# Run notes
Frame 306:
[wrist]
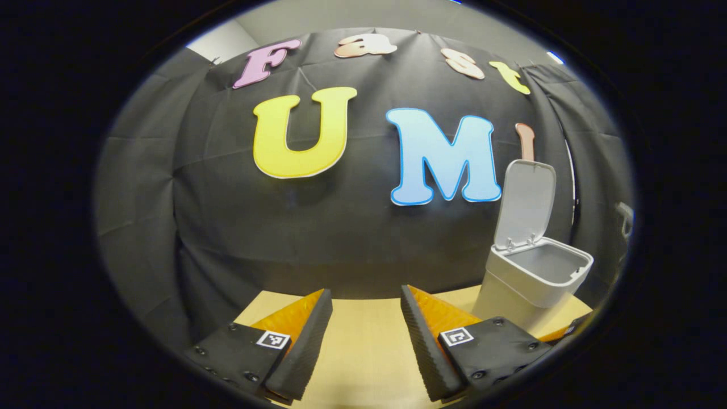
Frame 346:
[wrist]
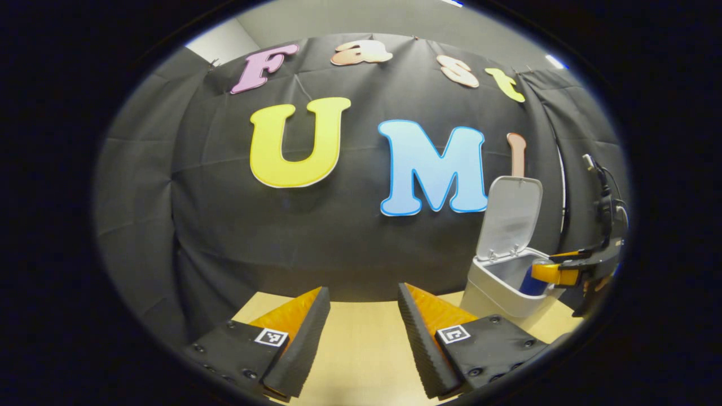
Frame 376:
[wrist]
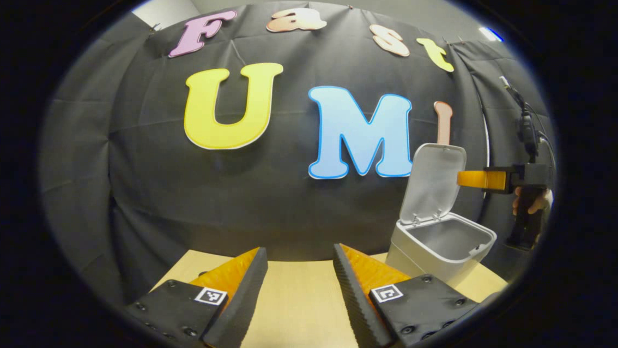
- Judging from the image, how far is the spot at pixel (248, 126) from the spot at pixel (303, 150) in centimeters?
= 19.0
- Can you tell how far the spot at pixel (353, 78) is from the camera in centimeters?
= 50.8
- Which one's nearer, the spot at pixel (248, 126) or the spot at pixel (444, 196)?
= spot at pixel (444, 196)
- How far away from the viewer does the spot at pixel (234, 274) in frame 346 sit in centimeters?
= 54.7
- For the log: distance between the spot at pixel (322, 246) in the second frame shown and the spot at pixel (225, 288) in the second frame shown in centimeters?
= 56.1
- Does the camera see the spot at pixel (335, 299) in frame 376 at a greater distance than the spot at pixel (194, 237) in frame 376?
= no
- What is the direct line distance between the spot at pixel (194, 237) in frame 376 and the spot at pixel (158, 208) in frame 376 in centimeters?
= 19.6
